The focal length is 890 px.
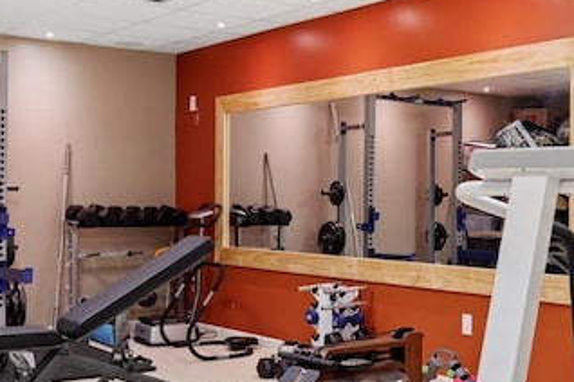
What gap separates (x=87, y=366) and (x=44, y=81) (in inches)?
171

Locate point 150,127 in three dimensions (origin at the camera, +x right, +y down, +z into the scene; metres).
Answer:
(-1.33, -0.63, 8.95)

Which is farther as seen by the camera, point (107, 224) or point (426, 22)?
point (107, 224)

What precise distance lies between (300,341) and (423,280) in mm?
1579

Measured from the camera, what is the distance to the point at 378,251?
6.40 m

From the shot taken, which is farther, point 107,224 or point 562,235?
point 107,224

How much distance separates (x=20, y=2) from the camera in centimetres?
674

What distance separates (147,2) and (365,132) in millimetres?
1847

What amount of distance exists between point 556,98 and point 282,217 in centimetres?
306

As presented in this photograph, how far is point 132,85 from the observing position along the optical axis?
884 cm

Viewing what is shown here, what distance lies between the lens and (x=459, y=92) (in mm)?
5690

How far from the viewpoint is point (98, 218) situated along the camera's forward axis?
26.8 ft

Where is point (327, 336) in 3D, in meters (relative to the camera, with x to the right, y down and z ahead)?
(0.28, 1.00, 6.09)

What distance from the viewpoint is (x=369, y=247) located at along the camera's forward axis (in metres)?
6.50

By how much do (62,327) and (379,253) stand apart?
2508 mm

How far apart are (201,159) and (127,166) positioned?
75 cm

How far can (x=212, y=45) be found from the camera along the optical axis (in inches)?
333

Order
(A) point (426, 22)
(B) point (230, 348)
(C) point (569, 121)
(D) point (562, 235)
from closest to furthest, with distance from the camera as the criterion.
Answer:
1. (D) point (562, 235)
2. (C) point (569, 121)
3. (A) point (426, 22)
4. (B) point (230, 348)

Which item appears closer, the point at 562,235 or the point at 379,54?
the point at 562,235

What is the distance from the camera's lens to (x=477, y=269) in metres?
5.47

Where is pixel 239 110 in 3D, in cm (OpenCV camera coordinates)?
(-42, -72, 800)

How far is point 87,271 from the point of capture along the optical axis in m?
8.49

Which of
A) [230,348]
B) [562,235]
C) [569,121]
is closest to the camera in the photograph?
[562,235]
